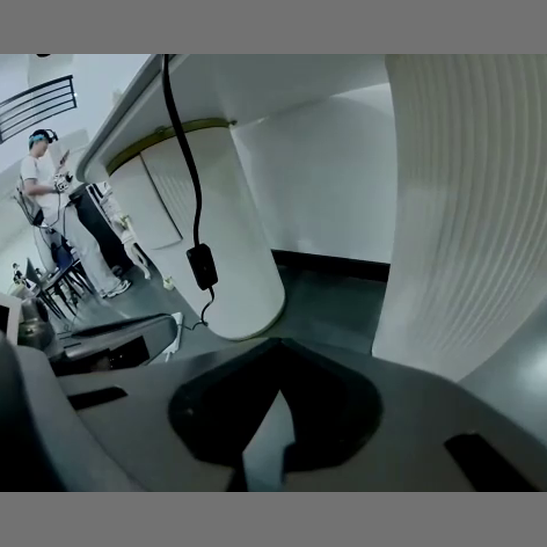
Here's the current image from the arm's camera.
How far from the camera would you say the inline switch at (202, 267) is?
The depth is 8 in.
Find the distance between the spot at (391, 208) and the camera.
The spot at (391, 208) sits about 20 in away.
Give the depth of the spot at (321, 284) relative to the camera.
Roughly 32 in from the viewpoint.
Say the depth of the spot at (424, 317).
Close to 9 in.
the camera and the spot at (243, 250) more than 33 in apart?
No.
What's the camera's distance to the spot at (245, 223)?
The depth is 19 in.
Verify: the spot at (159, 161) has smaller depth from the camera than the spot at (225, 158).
Yes.
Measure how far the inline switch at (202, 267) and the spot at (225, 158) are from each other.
That's roughly 14 in.
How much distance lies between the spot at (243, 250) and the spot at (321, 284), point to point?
About 17 in, straight-line.
